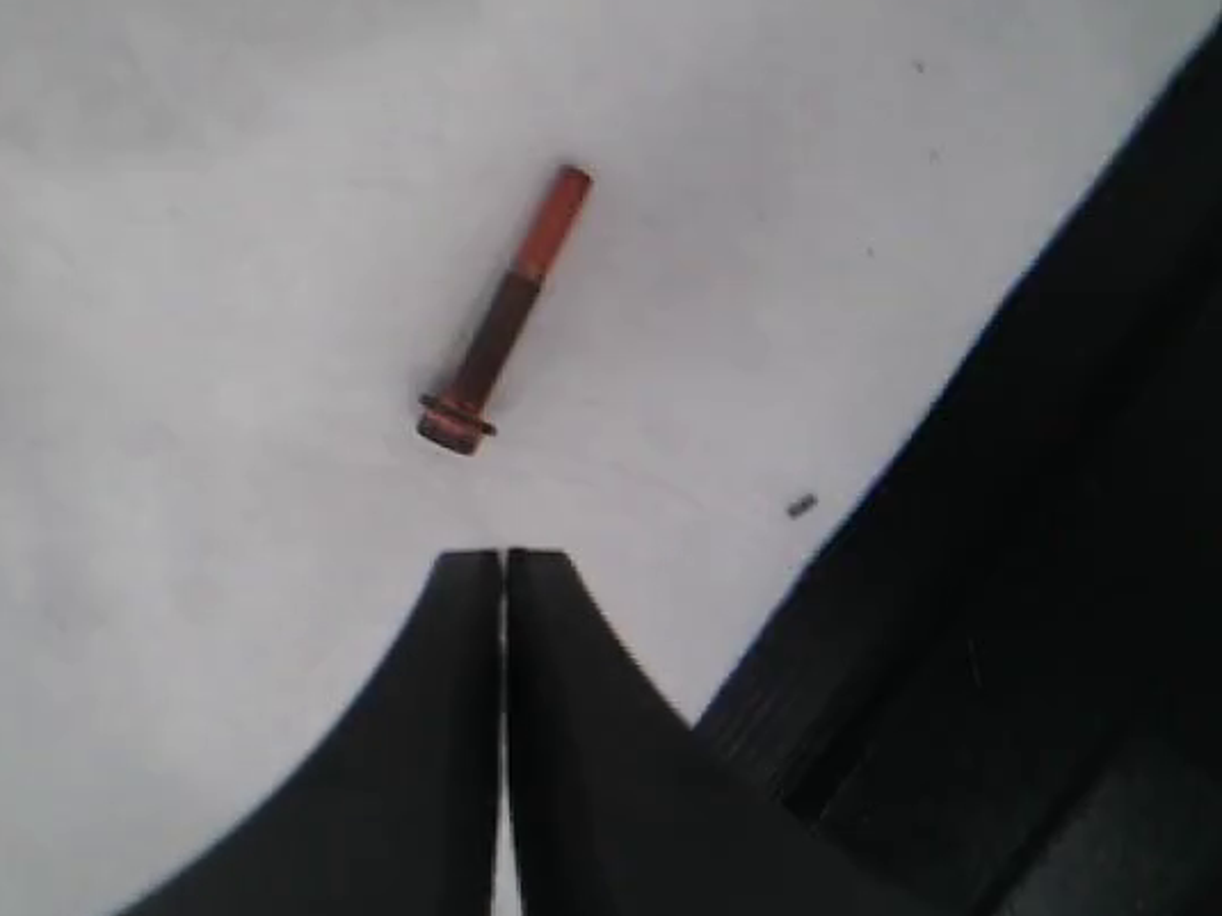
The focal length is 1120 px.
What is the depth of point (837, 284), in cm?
30.2
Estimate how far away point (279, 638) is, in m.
0.295
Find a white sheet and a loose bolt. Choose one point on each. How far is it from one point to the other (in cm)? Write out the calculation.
White sheet: pixel (106, 293), depth ≈ 27.3 cm
Loose bolt: pixel (503, 304), depth ≈ 27.9 cm
Gap across the image ≈ 9.6 cm
Depth gap = 27.9 - 27.3 = 0.6 cm
Straight-line distance = √(gap across the image² + depth gap²) = √(9.6² + 0.6²) = 9.6 cm
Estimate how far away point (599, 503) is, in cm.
30.3
